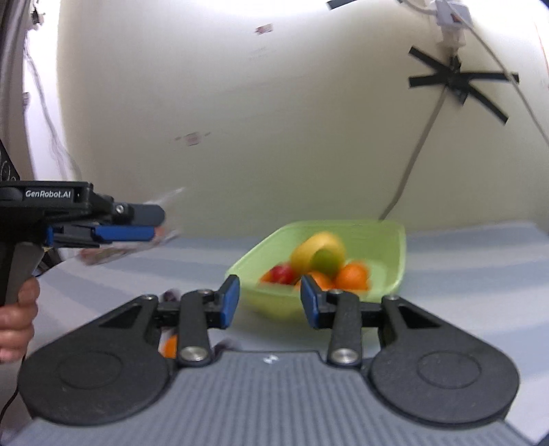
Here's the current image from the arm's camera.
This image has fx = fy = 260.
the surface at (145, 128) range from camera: 517 millimetres
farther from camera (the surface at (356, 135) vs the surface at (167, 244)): the surface at (167, 244)
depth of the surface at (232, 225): 528 millimetres
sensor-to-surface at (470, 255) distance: 273 millimetres
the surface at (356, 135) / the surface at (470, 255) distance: 257 millimetres
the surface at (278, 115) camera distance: 412 millimetres
